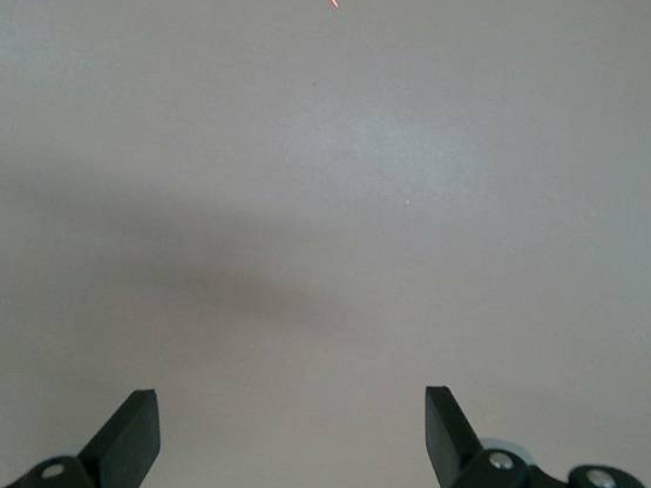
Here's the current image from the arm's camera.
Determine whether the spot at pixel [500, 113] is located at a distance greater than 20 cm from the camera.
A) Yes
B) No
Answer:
A
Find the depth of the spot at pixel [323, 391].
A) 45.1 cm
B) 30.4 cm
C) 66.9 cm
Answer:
A
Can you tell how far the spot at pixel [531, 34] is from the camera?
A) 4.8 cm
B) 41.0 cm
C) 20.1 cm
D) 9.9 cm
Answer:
B
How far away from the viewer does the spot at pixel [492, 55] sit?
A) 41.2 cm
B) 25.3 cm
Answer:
A
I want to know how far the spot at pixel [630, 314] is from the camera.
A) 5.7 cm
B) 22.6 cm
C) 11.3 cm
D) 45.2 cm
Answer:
D
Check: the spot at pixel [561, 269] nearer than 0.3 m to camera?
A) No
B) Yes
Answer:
A
